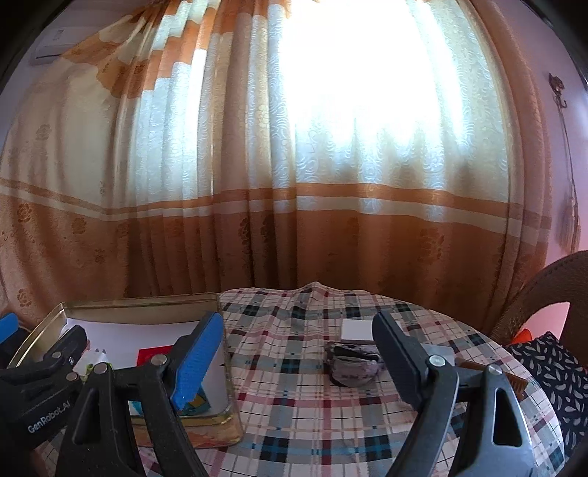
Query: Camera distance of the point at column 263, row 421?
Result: ~159 mm
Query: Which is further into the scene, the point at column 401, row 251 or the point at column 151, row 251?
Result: The point at column 151, row 251
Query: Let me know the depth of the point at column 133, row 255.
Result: ~991 mm
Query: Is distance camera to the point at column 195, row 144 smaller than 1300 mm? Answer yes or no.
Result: Yes
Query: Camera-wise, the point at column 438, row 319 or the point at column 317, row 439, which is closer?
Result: The point at column 317, row 439
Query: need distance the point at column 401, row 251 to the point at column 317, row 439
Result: ~453 mm
